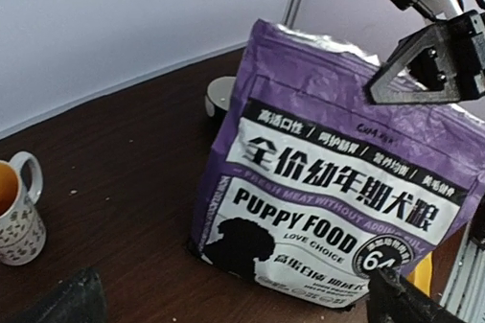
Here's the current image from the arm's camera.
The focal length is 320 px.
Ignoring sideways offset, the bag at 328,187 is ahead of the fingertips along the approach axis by 16.7 centimeters.
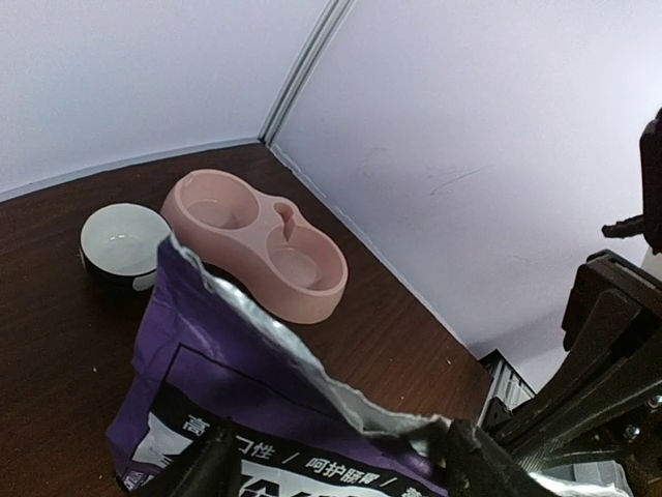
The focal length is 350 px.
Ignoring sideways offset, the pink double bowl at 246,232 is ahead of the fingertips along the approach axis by 37.6 centimeters.
